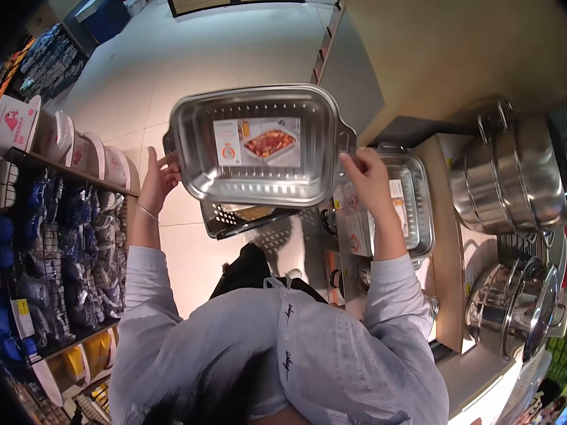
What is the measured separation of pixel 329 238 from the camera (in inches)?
54.21

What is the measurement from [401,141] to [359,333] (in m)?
0.53

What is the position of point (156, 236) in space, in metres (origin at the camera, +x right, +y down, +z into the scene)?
(-0.240, 0.043, 0.359)

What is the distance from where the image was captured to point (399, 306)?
307 mm

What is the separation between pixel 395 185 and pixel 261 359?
2.005 ft

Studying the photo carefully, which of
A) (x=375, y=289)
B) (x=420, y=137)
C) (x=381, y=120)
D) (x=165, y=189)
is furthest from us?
(x=420, y=137)

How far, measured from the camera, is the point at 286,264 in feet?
4.48

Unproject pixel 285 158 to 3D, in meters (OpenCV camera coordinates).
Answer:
(0.003, -0.107, 0.429)

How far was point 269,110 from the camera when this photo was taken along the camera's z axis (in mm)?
376

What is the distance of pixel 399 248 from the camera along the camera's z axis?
0.32 metres

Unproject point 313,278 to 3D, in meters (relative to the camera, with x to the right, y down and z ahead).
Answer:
(0.191, 0.428, 1.358)

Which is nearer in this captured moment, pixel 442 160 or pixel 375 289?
pixel 375 289

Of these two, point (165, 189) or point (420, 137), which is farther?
point (420, 137)

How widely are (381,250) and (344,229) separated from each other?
629 millimetres

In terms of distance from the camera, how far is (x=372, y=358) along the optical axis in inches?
8.71

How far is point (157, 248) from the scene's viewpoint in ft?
1.19

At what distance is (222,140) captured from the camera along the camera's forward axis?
43.0 cm

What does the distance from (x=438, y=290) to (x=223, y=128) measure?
2.589 ft

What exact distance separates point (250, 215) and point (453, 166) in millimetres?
1000

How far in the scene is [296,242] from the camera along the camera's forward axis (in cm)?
138.7

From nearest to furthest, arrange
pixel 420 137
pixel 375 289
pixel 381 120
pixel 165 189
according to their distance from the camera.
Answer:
pixel 375 289 < pixel 165 189 < pixel 381 120 < pixel 420 137

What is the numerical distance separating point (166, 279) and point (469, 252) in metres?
0.76
